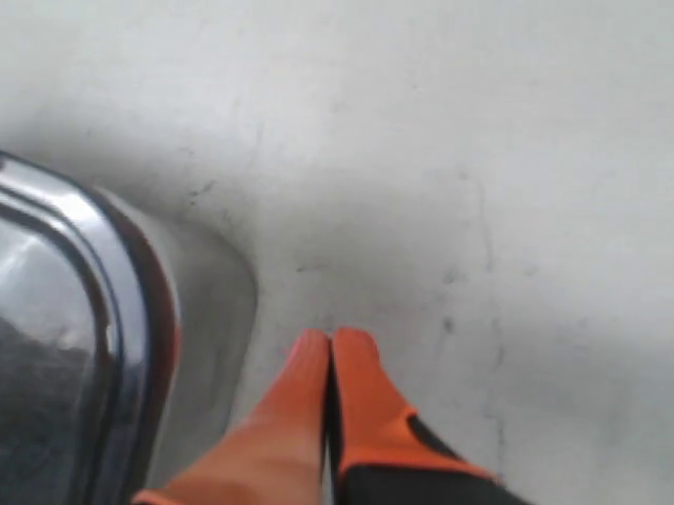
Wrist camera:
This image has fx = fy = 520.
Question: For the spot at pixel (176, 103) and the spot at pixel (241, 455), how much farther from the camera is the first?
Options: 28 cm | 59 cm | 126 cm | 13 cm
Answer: 13 cm

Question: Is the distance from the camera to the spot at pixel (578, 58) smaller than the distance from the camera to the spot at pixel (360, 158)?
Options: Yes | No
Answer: Yes

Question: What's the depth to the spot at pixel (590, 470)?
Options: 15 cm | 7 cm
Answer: 15 cm

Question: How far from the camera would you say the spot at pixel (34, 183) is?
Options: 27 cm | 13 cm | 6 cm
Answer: 13 cm

